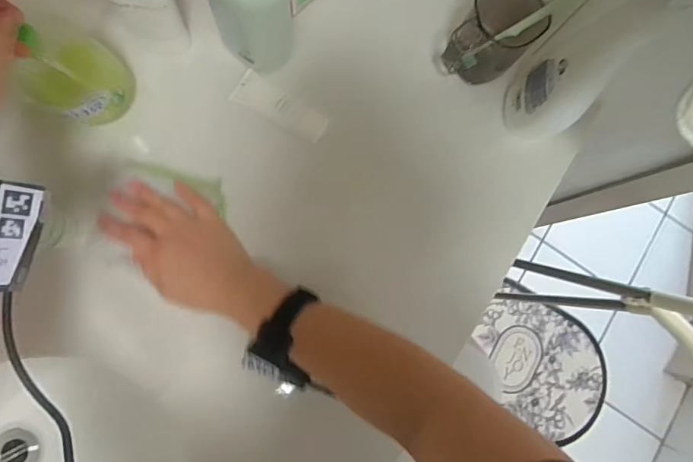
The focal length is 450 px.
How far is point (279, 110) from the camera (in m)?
0.526
